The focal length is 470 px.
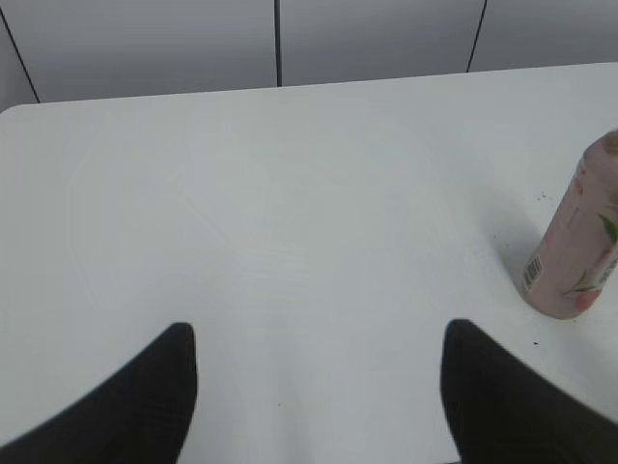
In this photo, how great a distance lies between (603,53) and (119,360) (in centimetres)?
75.3

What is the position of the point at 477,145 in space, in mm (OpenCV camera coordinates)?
(169, -71, 478)

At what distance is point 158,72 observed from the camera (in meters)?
0.60

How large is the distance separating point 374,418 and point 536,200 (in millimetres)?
250

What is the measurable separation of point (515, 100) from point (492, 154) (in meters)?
0.12

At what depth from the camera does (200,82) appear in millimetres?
619

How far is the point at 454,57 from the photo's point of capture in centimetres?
66.1

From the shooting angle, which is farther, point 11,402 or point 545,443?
point 11,402

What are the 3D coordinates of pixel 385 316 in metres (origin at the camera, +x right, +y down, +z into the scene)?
(0.053, 0.070, 0.331)

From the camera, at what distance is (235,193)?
0.42 meters

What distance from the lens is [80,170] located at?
0.45 meters

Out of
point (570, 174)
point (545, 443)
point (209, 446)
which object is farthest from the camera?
point (570, 174)

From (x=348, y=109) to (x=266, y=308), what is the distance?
0.911ft

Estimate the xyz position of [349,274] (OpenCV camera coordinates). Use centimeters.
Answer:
(3.0, 4.4, 35.8)

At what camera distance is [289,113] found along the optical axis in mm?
525

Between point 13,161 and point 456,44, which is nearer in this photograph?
point 13,161

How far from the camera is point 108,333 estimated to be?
321 millimetres

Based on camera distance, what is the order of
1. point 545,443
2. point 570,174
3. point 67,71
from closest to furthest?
point 545,443 < point 570,174 < point 67,71

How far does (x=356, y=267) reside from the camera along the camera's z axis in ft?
1.19

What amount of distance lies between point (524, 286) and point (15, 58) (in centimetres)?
58.8

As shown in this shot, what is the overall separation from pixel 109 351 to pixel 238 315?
85 millimetres

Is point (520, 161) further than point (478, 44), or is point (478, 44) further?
point (478, 44)

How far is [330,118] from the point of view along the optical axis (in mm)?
517
